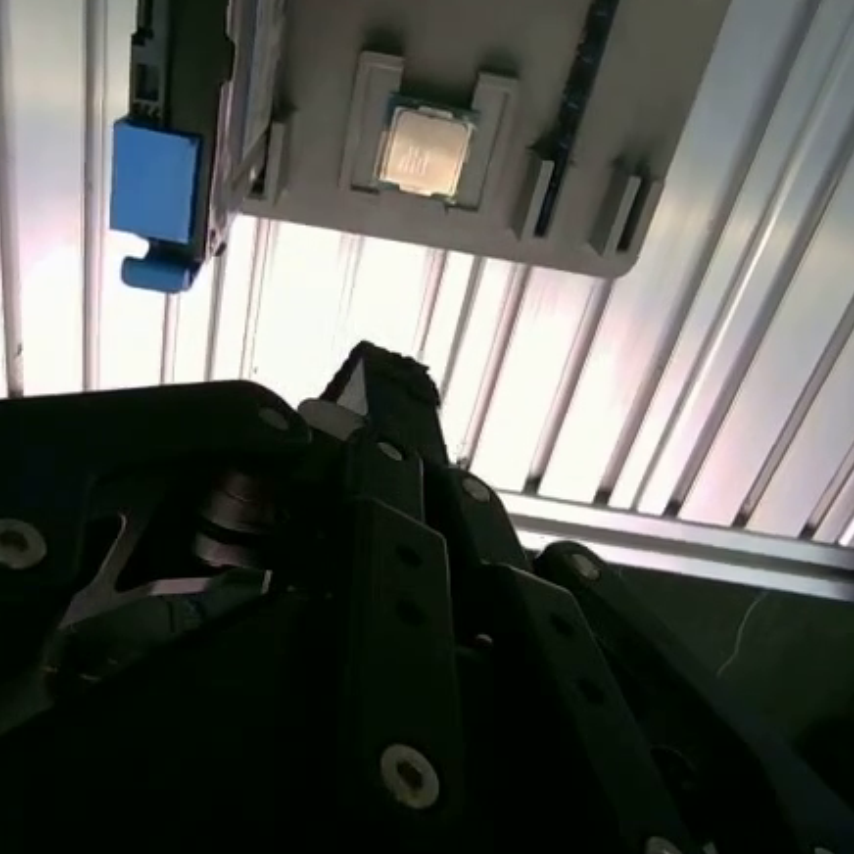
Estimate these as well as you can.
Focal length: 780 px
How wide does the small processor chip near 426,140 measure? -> Somewhere near 3.4 centimeters.
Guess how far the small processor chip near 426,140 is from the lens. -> Close to 31.5 centimeters.
